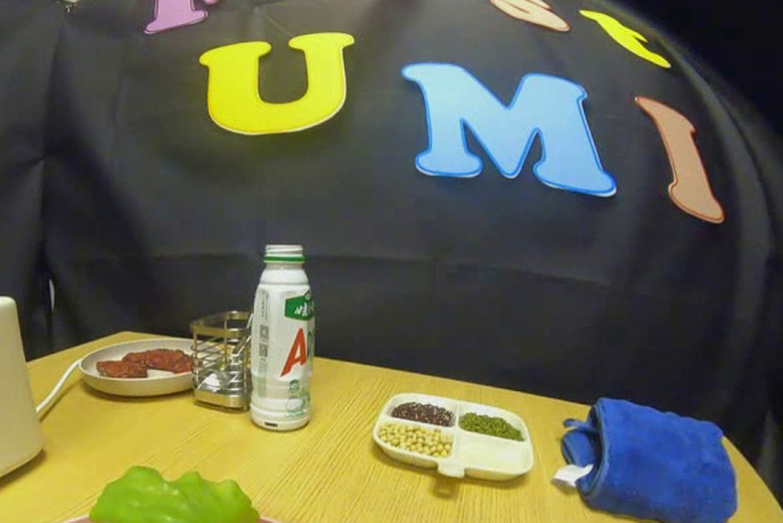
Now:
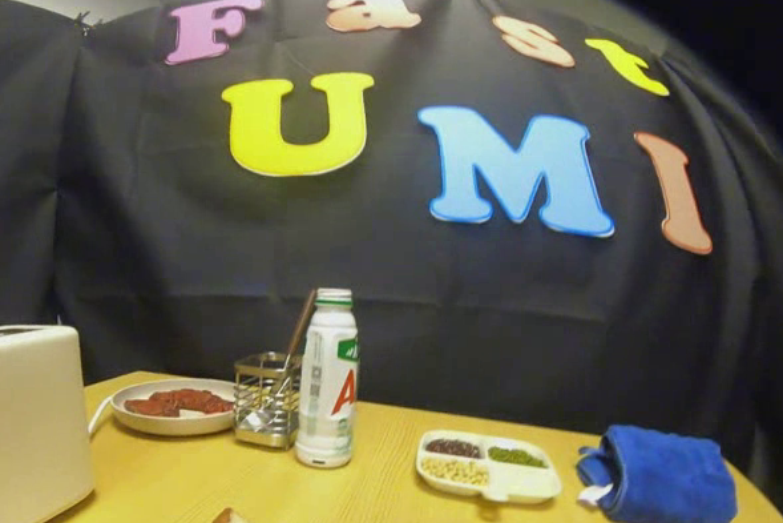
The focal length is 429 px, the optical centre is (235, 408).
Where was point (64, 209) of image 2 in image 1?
[50, 177]
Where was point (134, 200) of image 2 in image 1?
[117, 165]
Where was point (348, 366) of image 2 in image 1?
[298, 325]
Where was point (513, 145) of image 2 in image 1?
[504, 102]
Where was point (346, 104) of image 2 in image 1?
[325, 62]
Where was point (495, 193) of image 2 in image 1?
[485, 148]
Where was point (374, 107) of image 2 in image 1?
[355, 64]
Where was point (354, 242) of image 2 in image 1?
[336, 199]
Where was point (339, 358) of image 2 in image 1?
[287, 317]
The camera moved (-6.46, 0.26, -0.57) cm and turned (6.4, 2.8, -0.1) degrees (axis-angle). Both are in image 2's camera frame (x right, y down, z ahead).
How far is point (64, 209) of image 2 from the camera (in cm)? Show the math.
Match in image 1: (50, 177)
Lens distortion: too large to triangulate
Depth ≈ 76.5 cm
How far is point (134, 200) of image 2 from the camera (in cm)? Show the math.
Match in image 1: (117, 165)
Lens distortion: too large to triangulate
Depth ≈ 71.2 cm
